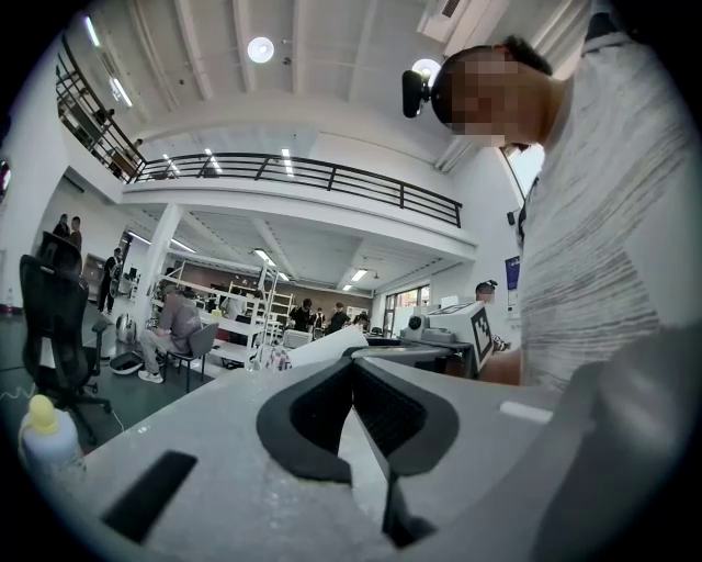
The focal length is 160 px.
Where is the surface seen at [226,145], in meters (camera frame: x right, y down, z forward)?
(-4.358, -4.647, 3.999)

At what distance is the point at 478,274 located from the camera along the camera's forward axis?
2.544 meters

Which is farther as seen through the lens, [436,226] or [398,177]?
[398,177]

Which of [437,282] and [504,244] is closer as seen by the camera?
[504,244]

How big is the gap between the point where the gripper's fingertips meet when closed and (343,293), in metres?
5.390

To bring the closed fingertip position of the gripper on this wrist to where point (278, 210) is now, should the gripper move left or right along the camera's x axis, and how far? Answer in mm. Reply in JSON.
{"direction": "left", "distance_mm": 1074}

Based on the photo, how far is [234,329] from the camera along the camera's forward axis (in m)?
1.822

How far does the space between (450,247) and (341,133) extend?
11.548 ft

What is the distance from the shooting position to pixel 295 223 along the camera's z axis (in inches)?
93.96

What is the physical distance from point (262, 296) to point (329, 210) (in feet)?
5.189

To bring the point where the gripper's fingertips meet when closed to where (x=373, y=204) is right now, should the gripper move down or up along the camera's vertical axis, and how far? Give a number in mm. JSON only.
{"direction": "up", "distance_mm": 1183}

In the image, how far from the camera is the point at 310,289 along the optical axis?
17.514 ft

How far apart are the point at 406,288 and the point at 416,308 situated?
1439 mm

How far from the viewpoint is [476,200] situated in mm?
2675

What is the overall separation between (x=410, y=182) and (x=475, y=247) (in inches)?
74.17

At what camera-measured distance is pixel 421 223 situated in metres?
2.492

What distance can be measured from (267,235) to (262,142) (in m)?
3.874

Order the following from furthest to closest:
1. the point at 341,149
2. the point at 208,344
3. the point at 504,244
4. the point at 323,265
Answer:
the point at 323,265
the point at 341,149
the point at 504,244
the point at 208,344

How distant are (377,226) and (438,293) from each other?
234.7cm

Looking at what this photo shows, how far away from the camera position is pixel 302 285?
208.77 inches

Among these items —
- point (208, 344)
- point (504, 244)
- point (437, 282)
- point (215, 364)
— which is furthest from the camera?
point (437, 282)

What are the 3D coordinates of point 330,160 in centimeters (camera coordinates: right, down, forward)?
(-42.2, -239.5, 294.2)

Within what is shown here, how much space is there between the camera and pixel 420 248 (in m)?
2.605

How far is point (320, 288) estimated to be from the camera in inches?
215.31

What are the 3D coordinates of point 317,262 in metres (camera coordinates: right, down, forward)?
(-1.006, -0.460, 4.830)

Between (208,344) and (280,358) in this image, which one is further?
(280,358)

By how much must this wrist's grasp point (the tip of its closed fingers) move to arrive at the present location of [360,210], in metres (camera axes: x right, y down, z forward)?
(0.123, -1.067, 2.239)
